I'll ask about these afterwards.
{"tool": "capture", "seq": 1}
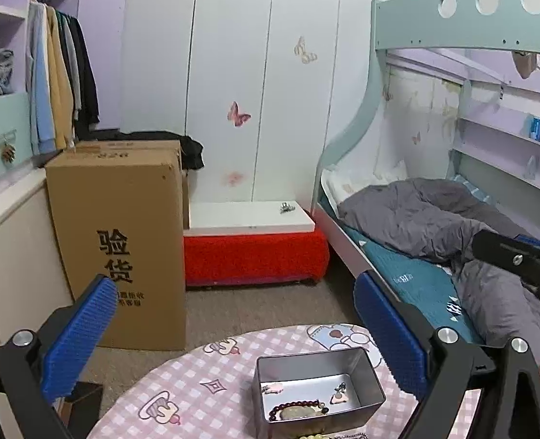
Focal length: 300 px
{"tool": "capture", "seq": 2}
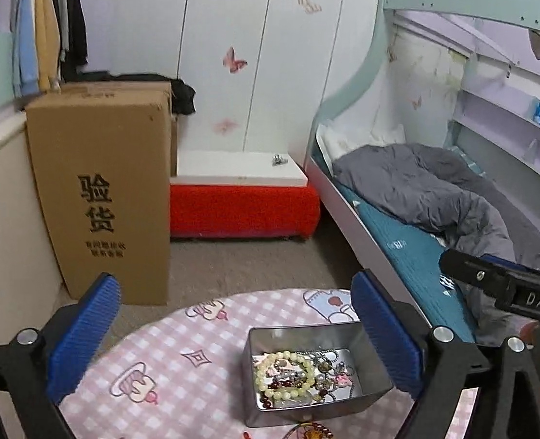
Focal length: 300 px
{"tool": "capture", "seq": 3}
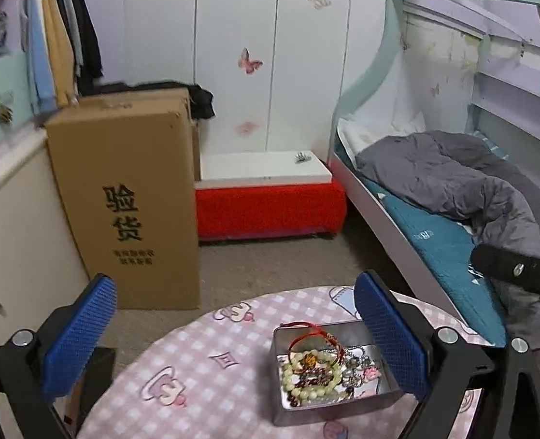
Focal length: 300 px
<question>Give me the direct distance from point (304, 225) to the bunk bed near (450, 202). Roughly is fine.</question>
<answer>about 73 cm</answer>
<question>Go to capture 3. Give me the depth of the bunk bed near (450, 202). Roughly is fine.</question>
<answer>about 107 cm</answer>
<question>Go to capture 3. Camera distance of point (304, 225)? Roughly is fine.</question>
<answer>about 152 cm</answer>
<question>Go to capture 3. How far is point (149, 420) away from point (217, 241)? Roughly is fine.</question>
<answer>about 133 cm</answer>
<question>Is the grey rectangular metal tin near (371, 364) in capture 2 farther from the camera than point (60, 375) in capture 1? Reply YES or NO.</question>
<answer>YES</answer>
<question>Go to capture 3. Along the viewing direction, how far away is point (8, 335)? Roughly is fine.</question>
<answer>about 47 cm</answer>
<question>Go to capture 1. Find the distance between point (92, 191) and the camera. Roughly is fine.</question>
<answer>about 78 cm</answer>
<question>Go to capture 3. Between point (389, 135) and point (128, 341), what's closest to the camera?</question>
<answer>point (128, 341)</answer>
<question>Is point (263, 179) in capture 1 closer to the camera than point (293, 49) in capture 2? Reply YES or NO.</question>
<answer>NO</answer>
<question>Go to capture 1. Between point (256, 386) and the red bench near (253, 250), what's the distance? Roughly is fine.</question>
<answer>about 113 cm</answer>
